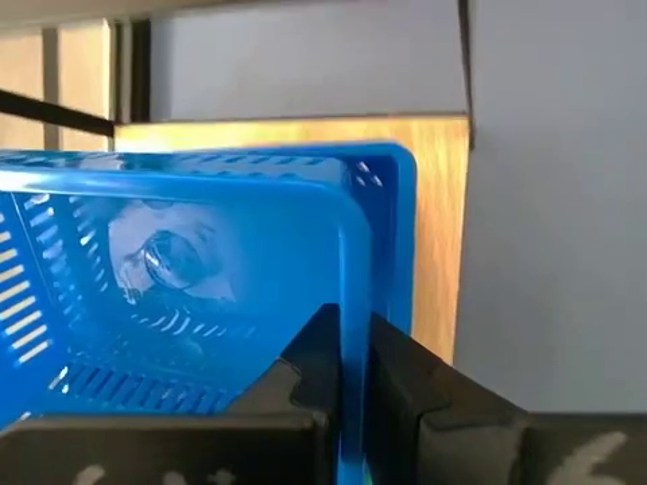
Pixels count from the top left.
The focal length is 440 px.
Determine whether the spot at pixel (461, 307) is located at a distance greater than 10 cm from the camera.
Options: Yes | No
Yes
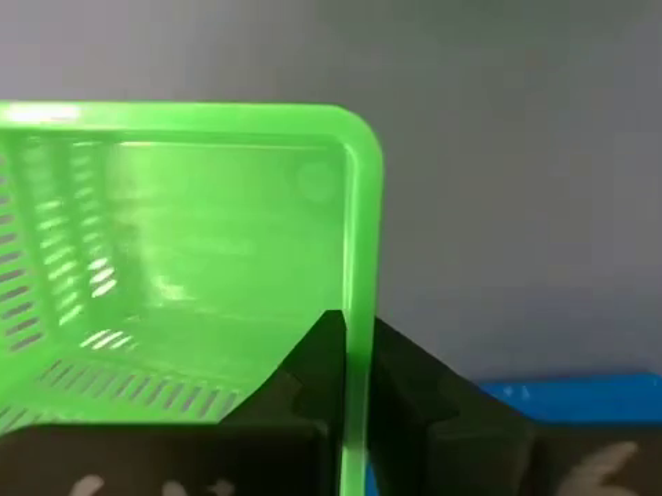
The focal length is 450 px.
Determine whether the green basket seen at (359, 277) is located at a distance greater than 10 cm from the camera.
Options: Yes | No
No
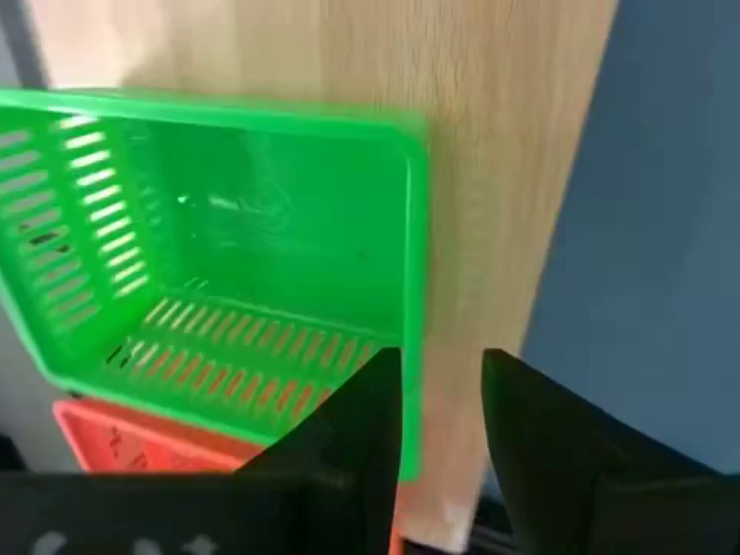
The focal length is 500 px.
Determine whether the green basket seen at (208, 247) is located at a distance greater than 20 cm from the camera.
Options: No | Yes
Yes
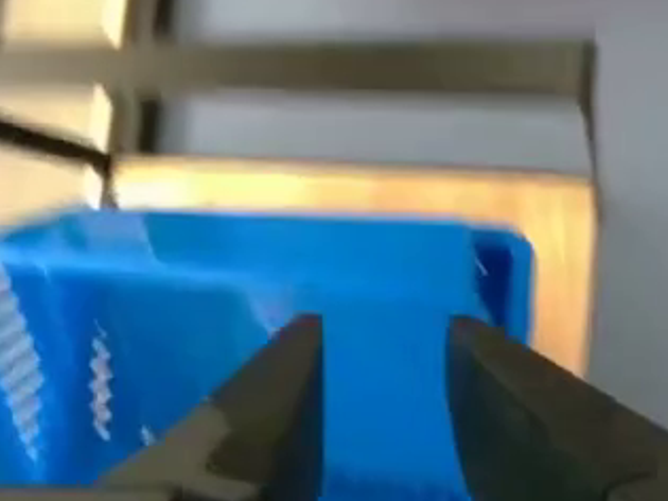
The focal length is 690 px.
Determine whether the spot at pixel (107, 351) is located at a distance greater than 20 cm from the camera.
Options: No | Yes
Yes
